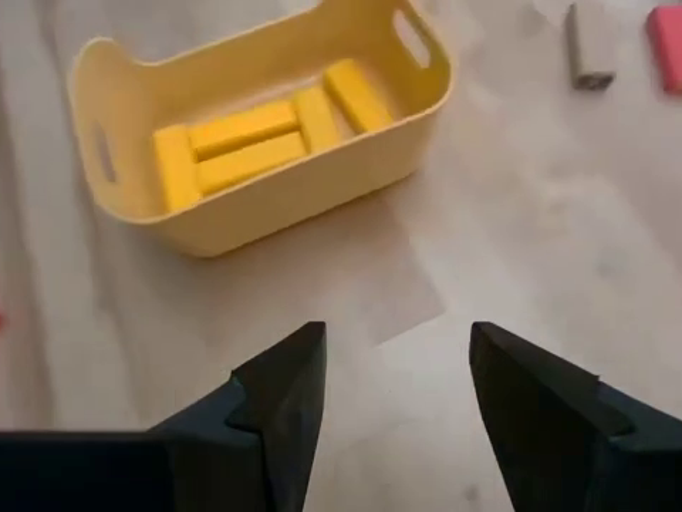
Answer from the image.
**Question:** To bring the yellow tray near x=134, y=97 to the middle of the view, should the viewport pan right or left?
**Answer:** left

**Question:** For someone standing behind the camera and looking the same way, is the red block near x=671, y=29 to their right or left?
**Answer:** right

